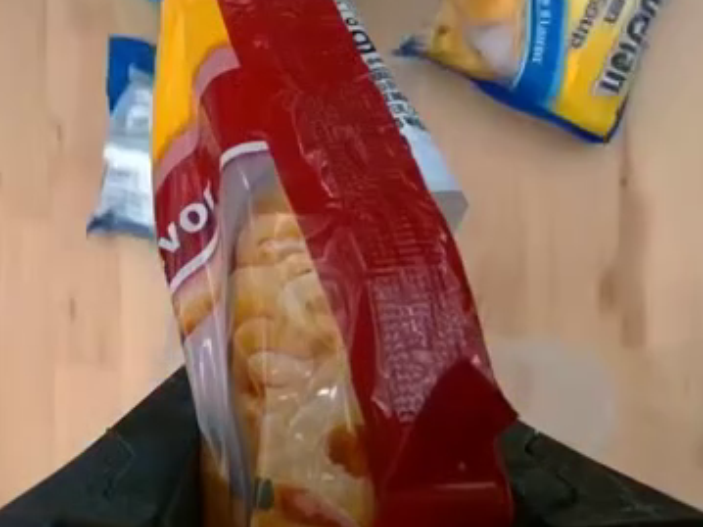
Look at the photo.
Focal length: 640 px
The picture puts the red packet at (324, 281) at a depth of 6.3 centimetres.
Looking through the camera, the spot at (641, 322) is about 35.7 centimetres away.
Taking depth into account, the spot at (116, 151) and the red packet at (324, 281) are 31.4 centimetres apart.
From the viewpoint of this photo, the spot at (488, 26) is 32.4 centimetres away.
